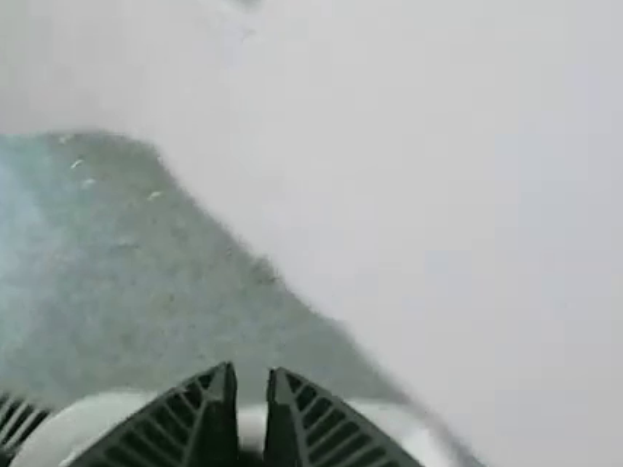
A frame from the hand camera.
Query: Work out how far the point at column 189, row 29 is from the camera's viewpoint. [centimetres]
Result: 70.0
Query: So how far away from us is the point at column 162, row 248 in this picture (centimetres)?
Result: 61.2
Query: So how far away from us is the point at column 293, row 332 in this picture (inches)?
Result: 22.6
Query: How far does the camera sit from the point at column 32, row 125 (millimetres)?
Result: 926
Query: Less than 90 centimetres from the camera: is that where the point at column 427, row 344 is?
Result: yes
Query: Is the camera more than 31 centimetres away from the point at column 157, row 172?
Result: yes
